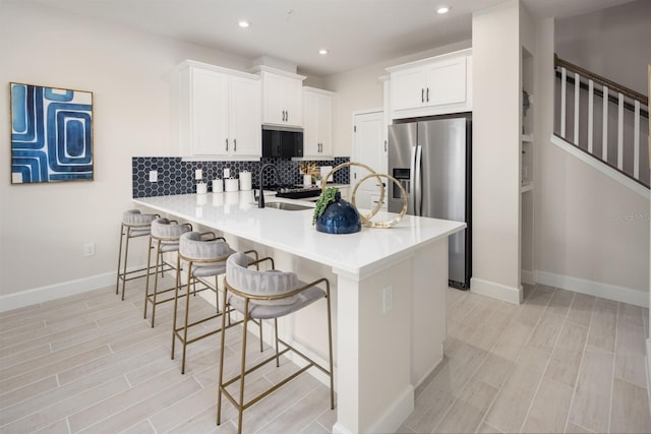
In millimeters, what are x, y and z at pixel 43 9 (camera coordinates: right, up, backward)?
(-2497, 1836, -3023)

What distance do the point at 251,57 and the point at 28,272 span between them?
3427 millimetres

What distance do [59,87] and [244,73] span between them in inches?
72.1

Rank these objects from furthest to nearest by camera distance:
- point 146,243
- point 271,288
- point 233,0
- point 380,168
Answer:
point 380,168, point 146,243, point 233,0, point 271,288

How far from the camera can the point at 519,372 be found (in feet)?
6.75

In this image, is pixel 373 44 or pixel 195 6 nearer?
pixel 195 6

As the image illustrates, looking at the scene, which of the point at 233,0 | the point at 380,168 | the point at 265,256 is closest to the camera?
the point at 265,256

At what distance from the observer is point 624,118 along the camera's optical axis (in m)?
3.37

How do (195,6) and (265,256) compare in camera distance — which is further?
(195,6)

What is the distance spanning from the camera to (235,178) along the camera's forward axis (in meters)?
4.50

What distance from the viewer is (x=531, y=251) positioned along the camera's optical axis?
3.58 metres

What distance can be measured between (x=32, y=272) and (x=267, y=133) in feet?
9.27

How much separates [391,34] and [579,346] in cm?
339

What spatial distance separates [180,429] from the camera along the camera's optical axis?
1.65 m

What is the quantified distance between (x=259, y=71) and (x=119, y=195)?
2223mm

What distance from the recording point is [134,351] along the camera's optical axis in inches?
92.2

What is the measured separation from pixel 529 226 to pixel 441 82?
1.75m

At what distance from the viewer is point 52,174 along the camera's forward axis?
313 cm

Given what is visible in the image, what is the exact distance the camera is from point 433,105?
3.65m

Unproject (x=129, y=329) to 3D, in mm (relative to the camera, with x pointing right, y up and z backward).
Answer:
(-1515, -874, -2645)

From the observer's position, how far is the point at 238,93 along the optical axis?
407cm

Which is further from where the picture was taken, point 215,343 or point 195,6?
point 195,6

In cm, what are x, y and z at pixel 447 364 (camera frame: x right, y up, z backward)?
(76, -93, -215)
